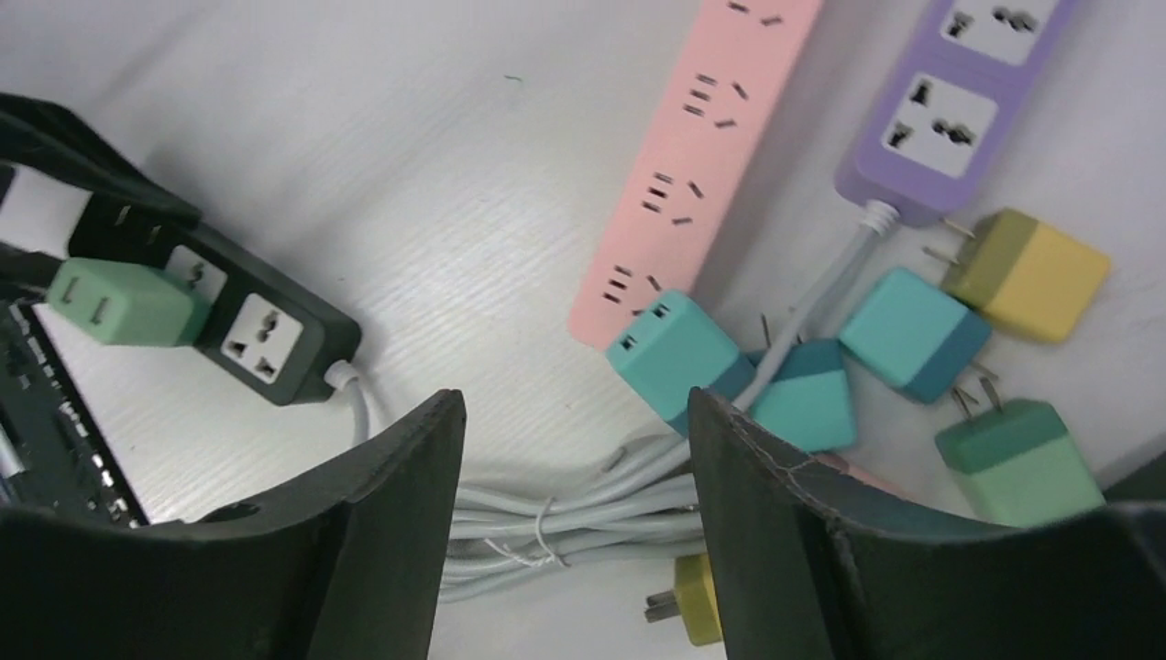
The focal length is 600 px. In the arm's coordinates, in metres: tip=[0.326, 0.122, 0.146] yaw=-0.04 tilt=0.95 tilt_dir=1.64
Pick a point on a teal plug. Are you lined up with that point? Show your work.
Teal plug: pixel (674, 354)
Going straight down, the gripper lands at: (621, 383)
Offset right in the picture ≈ 0.026 m
Offset up in the picture ≈ 0.012 m
Picture right, in the arm's axes = (cos(yaw), sin(yaw)) = (cos(-0.04), sin(-0.04)) = (0.999, -0.040)
Picture up, in the arm's axes = (-sin(yaw), cos(yaw)) = (0.040, 0.999)
Move = offset right × picture right + offset up × picture up = 0.026 × (0.999, -0.040) + 0.012 × (0.040, 0.999) = (0.026, 0.011) m
Goal = tip + move = (0.326, 0.122) + (0.026, 0.011) = (0.352, 0.133) m
Length of the move = √(0.026² + 0.011²) = 0.028 m
Lined up (within 0.02 m)? 0.028 ≥ 0.02, so no
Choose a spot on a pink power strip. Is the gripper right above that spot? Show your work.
Pink power strip: pixel (747, 40)
Going straight down, the gripper lands at: (621, 383)
Offset right in the picture ≈ 0.056 m
Offset up in the picture ≈ 0.136 m
Picture right, in the arm's axes = (cos(yaw), sin(yaw)) = (cos(-0.04), sin(-0.04)) = (0.999, -0.040)
Picture up, in the arm's axes = (-sin(yaw), cos(yaw)) = (0.040, 0.999)
Move = offset right × picture right + offset up × picture up = 0.056 × (0.999, -0.040) + 0.136 × (0.040, 0.999) = (0.061, 0.134) m
Goal = tip + move = (0.326, 0.122) + (0.061, 0.134) = (0.387, 0.256) m
Length of the move = √(0.061² + 0.134²) = 0.147 m
Lined up (within 0.02 m)? 0.147 ≥ 0.02, so no
